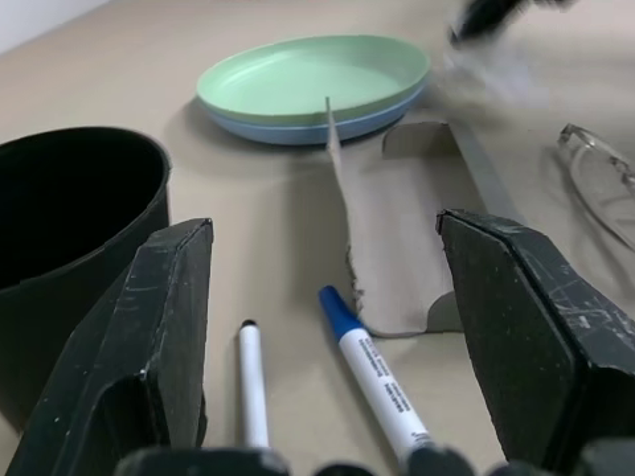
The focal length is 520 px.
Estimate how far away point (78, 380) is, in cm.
6.0
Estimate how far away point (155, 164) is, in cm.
16.6
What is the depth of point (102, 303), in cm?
6.9
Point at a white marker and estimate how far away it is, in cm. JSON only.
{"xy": [408, 435], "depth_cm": 17.0}
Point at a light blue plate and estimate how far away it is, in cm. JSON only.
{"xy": [278, 135], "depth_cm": 35.5}
